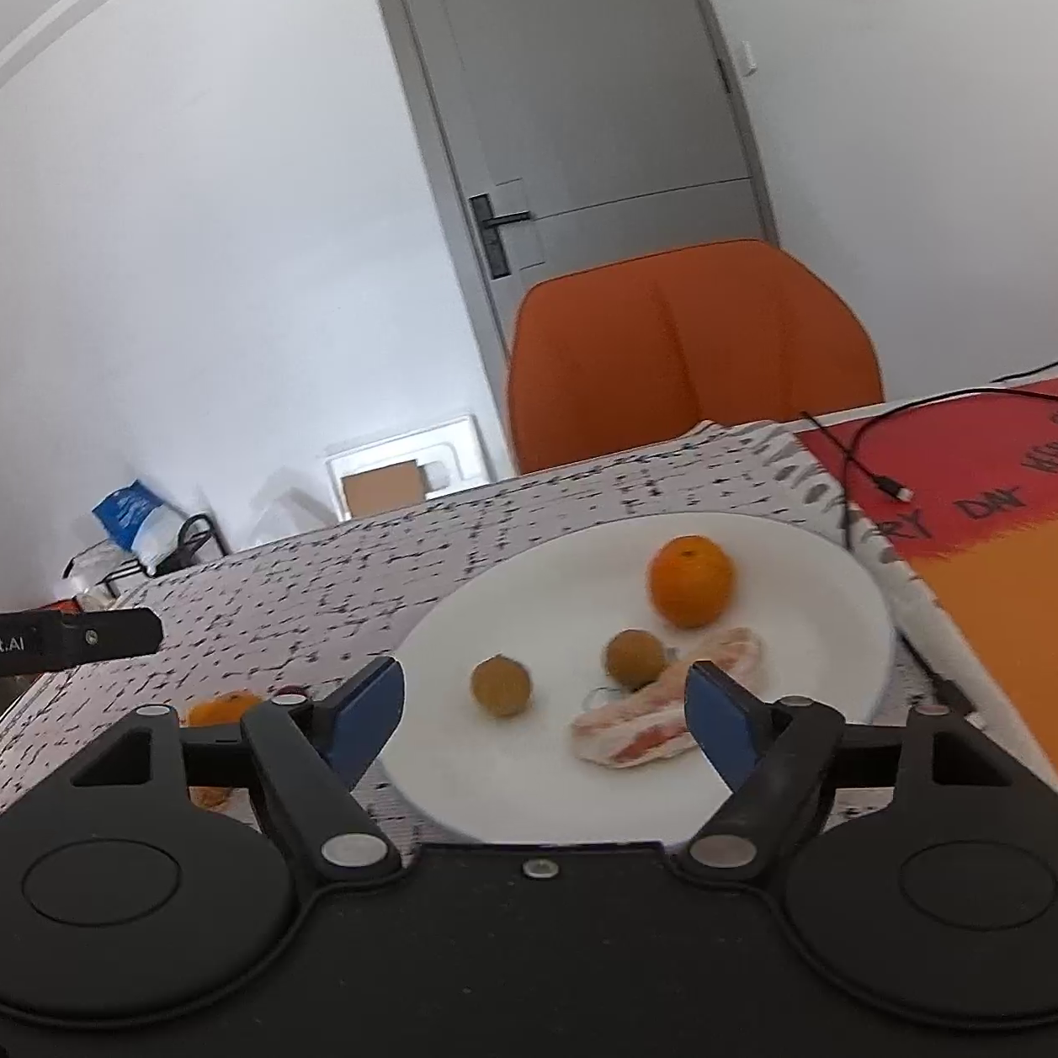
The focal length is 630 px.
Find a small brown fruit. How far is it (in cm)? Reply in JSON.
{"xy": [502, 683], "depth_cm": 25.8}
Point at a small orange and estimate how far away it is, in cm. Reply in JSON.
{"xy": [693, 576], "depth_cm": 27.1}
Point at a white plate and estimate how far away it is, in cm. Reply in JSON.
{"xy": [487, 778], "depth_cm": 22.4}
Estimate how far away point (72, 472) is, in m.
1.823
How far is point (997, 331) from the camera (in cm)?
74.9
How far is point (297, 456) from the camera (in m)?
1.821
